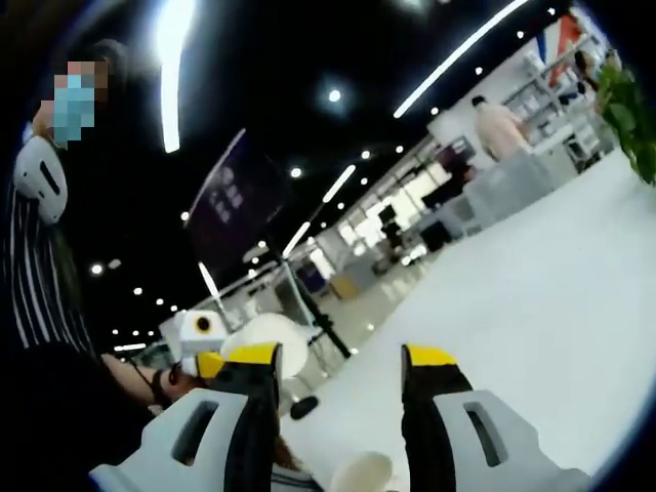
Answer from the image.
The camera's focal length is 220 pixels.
### Seen from the camera, which is farther off, pixel [343, 247] or the held cup at pixel [275, 336]?
Pixel [343, 247]

### Estimate the true distance between the held cup at pixel [275, 336] and pixel [344, 268]. In centimeters, please.
537 cm

### Distance to pixel [334, 261] exceeds distance to pixel [500, 380] by how much? In centimeters, please.
527 cm

### Tell me if pixel [197, 237] is farther away than pixel [422, 378]. (Y/N)
Y

### Could you estimate how far pixel [344, 268] is from the camera? In centimeters, please.
549 cm

### Please estimate how far pixel [343, 247] lies from pixel [500, 380]. In centimeters, please.
528 cm

### What's the z-distance of pixel [337, 265] from the camera? In centimeters, please.
549 cm

